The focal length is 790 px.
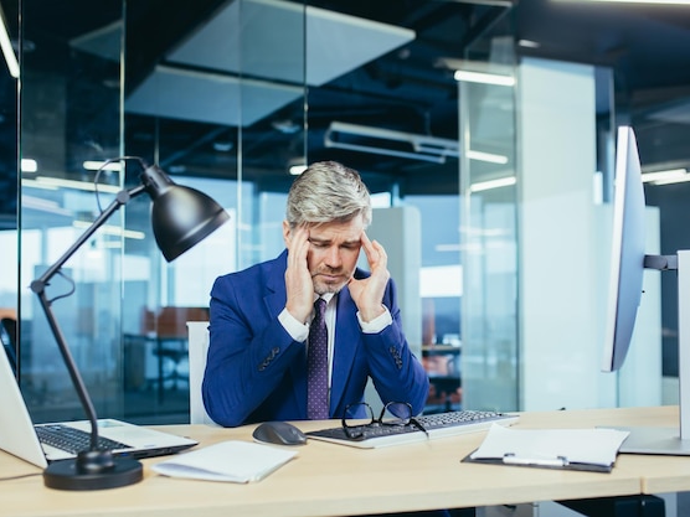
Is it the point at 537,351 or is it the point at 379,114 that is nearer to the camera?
the point at 537,351

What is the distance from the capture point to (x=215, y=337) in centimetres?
216

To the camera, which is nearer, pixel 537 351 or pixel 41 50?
pixel 41 50

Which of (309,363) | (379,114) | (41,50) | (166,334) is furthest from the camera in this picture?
(379,114)

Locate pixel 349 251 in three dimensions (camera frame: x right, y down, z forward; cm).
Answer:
(1, -2, 221)

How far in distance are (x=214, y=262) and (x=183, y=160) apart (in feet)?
6.92

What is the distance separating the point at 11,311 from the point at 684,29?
16.0ft

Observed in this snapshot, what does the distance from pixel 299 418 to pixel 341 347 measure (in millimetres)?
230

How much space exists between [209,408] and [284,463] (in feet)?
1.99

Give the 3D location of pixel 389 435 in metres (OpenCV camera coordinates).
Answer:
(0.09, 0.38, 1.69)

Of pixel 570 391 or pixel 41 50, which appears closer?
pixel 41 50

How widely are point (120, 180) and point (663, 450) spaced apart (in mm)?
3535

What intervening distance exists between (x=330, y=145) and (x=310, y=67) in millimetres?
3798

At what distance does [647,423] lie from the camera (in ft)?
6.63

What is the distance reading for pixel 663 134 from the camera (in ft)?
20.5

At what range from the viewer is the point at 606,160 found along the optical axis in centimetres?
602

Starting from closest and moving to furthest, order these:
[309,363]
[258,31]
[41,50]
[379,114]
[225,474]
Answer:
[225,474] → [309,363] → [41,50] → [258,31] → [379,114]

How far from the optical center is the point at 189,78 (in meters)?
6.95

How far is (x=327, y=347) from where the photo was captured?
221 cm

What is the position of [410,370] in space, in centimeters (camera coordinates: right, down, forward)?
(18, 31, 221)

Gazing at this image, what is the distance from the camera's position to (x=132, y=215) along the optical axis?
709cm

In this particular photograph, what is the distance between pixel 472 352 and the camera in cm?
545

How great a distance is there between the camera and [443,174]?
9814mm
